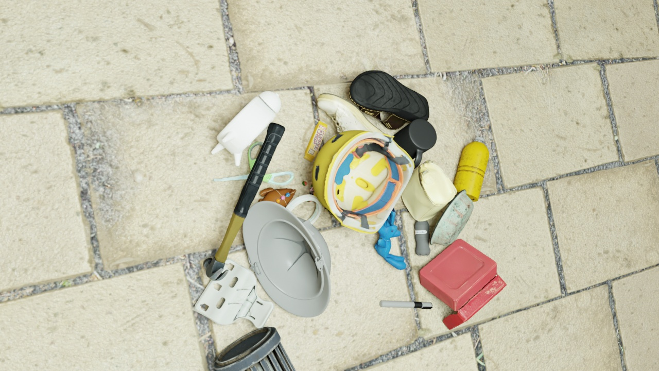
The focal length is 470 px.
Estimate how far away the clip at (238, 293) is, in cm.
98.0
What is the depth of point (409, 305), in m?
1.138
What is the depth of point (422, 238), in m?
1.151
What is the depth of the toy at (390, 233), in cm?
111.3
